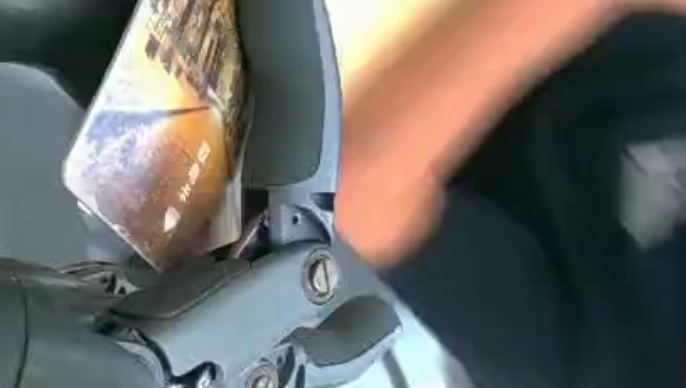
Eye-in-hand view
[request] what's the real distance the surface at (455,255) to the surface at (567,253)
Use cm. A rough figure will do.
[reply] 13 cm
[request] what's the real distance the surface at (675,199) to the surface at (412,269)
Use cm. A rough figure will do.
[reply] 31 cm
[request] what's the real distance the surface at (466,334) to the surface at (671,78)
Use cm. A rough figure will do.
[reply] 39 cm
[request] How far does the camera sit from the surface at (567,253), in cm? A rough figure will do.
[reply] 76 cm
[request] Say which is nearer to the lens: the surface at (675,199) or the surface at (412,269).
[reply] the surface at (412,269)
[request] From where the camera is, is the surface at (466,334) the more distant one compared to the surface at (671,78)?
[reply] no
[request] What's the z-distance of the surface at (455,255) from the camera, in cm? A rough figure will do.
[reply] 70 cm
